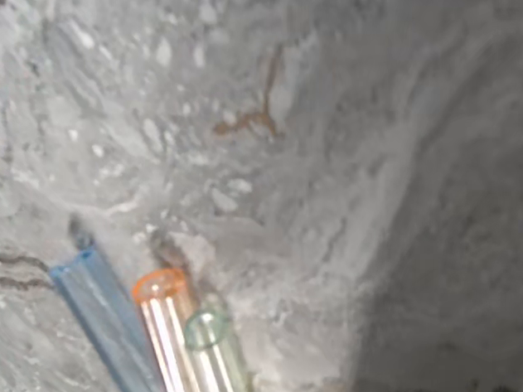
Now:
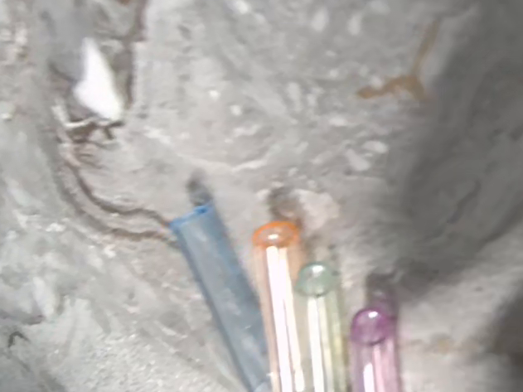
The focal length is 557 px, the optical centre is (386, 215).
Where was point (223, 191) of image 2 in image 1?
[101, 236]
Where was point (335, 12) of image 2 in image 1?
[177, 44]
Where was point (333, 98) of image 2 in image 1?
[190, 135]
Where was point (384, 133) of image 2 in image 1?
[246, 171]
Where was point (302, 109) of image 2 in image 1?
[162, 148]
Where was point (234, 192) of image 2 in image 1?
[111, 237]
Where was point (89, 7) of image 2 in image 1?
out of view
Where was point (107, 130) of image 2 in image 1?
out of view
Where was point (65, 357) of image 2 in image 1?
out of view
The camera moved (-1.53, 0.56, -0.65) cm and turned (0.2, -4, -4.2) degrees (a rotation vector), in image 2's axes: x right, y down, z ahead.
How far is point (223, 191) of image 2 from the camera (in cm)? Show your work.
In image 1: (101, 236)
Lens distortion: small
Without the rotation = (101, 236) rotated by (-0.2, 4, 4.2) degrees = (148, 218)
Disparity in x = 148 − 223 = -75 px
Pixels from centre = 148 − 386 = -238 px
Depth = (focal length × move right − pixels from centre × move ahead) ÷ disparity = (557 × (-1.53) − (-238) × (-0.65)) ÷ (-75) = (-852.21 − 154.7) ÷ (-75) = -1006.91 ÷ (-75) = 13.4 cm
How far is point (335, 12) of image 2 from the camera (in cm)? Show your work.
In image 1: (177, 44)
Lens distortion: small, but non-square pixels can throw off triangulation
Depth by eye ≈ 9.3 cm
